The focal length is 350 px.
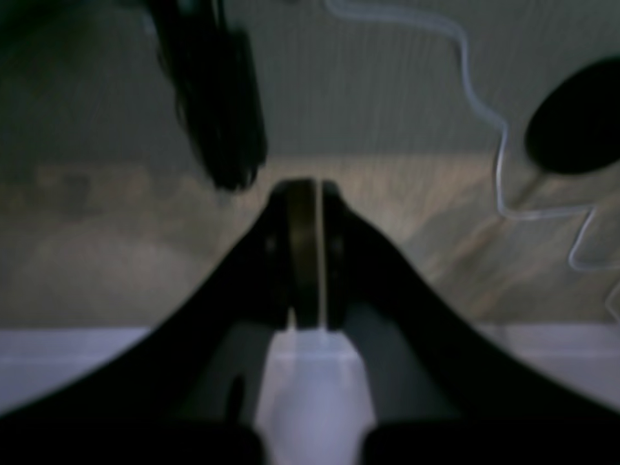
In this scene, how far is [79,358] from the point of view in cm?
104.4

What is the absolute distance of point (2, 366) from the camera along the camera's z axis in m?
1.018

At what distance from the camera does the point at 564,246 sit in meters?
0.866

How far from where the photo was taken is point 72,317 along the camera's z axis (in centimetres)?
100.9

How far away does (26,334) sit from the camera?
1076 mm

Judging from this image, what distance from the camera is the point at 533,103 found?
613mm

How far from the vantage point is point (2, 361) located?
102.5cm

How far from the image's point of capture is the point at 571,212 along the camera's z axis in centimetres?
78.9
